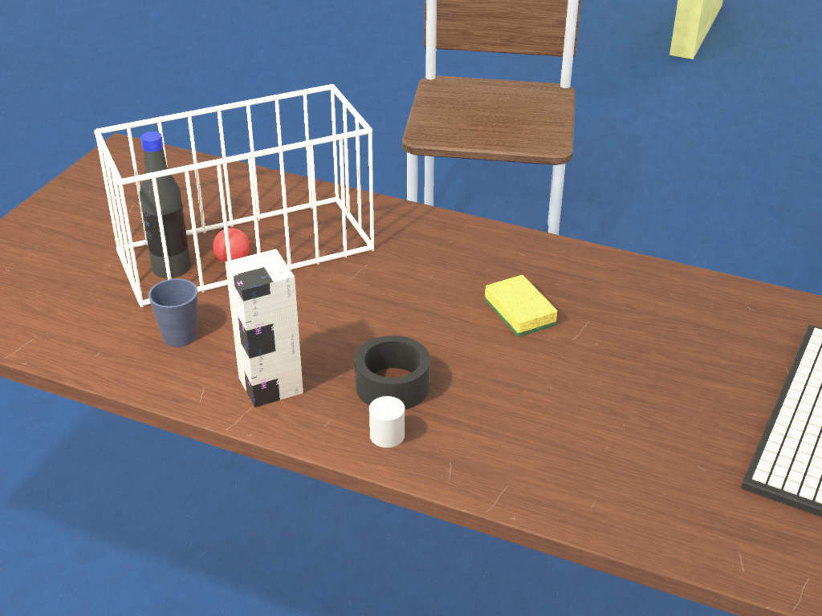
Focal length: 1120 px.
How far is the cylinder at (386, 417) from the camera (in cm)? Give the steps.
Physical size ≈ 6.5 cm
Opposite edges: (386, 396), (386, 447)
Size in pixels = 447 − 396 = 51 px
Distance from the camera = focal length × physical size / size in pixels = 1120 × 6.5 / 51 = 142.7 cm
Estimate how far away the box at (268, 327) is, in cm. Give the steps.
Physical size ≈ 8.5 cm
Opposite edges: (234, 332), (297, 324)
Size in pixels = √((297 − 234)² + (332 − 324)²) = 64 px
Distance from the camera = focal length × physical size / size in pixels = 1120 × 8.5 / 64 = 148.8 cm
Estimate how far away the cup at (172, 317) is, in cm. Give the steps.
Physical size ≈ 9.5 cm
Opposite edges: (172, 279), (172, 346)
Size in pixels = 346 − 279 = 67 px
Distance from the camera = focal length × physical size / size in pixels = 1120 × 9.5 / 67 = 158.8 cm
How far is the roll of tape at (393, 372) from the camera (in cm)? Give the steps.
Physical size ≈ 9.9 cm
Opposite edges: (355, 372), (429, 372)
Size in pixels = 429 − 355 = 74 px
Distance from the camera = focal length × physical size / size in pixels = 1120 × 9.9 / 74 = 149.8 cm
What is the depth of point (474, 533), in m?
2.441
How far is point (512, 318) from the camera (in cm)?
162.3
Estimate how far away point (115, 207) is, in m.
1.686
